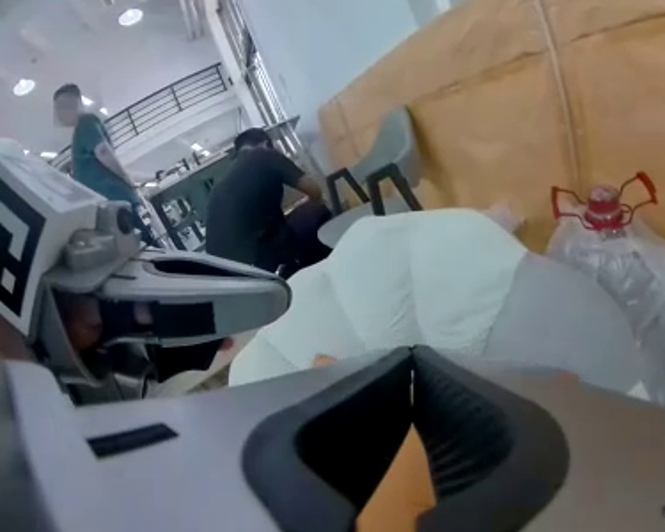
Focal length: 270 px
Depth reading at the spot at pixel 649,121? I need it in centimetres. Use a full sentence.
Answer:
Looking through the camera, the spot at pixel 649,121 is about 23.5 centimeters away.
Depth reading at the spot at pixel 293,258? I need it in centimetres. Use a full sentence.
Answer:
Looking through the camera, the spot at pixel 293,258 is about 121.1 centimeters away.
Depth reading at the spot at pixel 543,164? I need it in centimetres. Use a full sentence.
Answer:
Looking through the camera, the spot at pixel 543,164 is about 53.6 centimeters away.
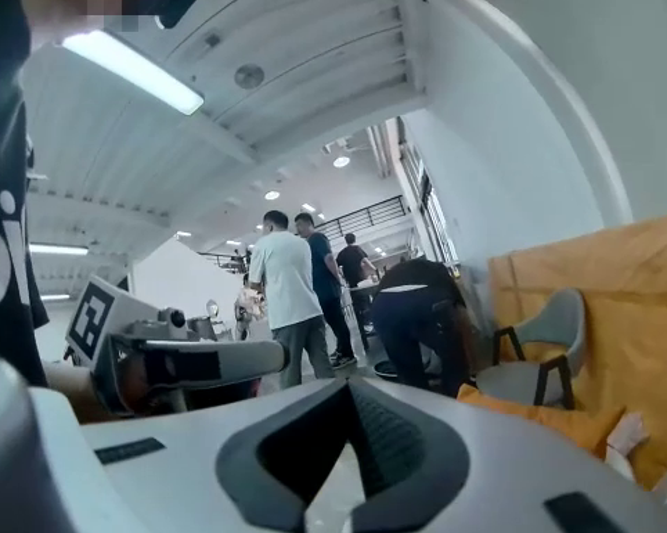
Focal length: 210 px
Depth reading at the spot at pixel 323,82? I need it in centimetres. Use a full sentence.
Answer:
Looking through the camera, the spot at pixel 323,82 is about 159.9 centimeters away.
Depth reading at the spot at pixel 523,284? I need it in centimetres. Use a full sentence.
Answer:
Looking through the camera, the spot at pixel 523,284 is about 101.5 centimeters away.
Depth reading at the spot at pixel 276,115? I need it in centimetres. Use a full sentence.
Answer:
Looking through the camera, the spot at pixel 276,115 is about 186.3 centimeters away.
